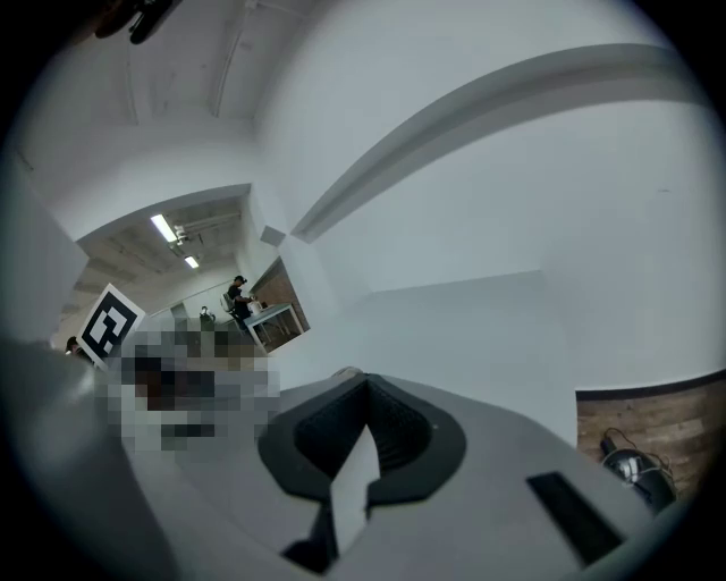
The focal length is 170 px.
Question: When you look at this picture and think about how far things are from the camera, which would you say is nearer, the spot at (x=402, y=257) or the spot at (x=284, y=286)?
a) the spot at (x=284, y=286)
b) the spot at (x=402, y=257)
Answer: b

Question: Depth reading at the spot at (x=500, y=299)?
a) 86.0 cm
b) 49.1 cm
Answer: b

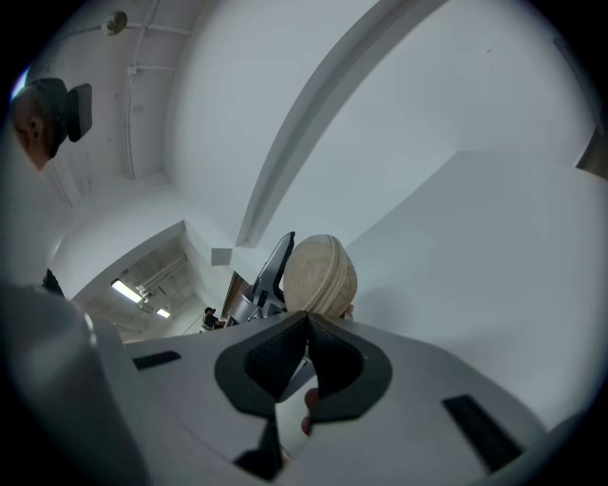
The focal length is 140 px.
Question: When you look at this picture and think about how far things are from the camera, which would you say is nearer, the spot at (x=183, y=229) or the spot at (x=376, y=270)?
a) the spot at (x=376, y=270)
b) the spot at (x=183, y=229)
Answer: a

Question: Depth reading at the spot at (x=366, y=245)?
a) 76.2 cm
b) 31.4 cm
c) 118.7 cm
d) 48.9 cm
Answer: a

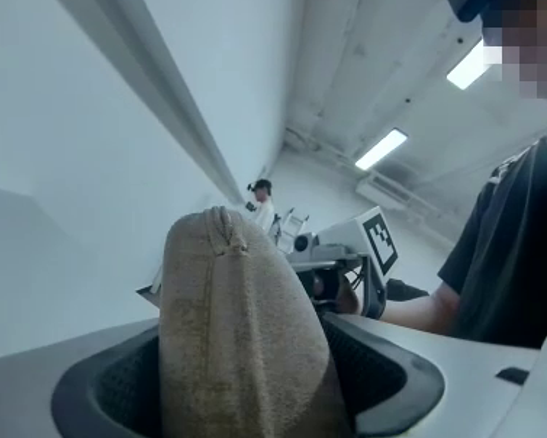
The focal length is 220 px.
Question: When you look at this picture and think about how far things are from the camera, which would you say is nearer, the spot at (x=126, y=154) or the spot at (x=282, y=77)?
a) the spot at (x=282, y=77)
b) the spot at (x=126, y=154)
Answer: b

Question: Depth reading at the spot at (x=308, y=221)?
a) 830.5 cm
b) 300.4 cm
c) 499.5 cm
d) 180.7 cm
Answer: c

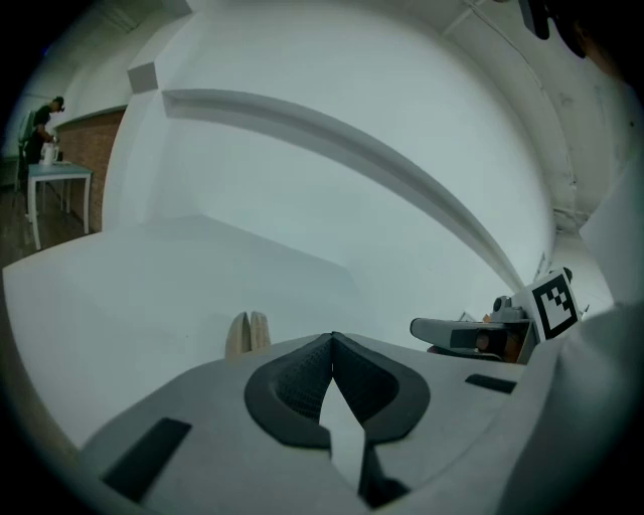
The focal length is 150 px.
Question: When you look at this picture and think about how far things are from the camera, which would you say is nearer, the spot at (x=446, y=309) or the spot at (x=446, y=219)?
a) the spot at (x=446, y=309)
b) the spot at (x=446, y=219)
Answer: b

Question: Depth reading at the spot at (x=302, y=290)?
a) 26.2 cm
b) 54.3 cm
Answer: b

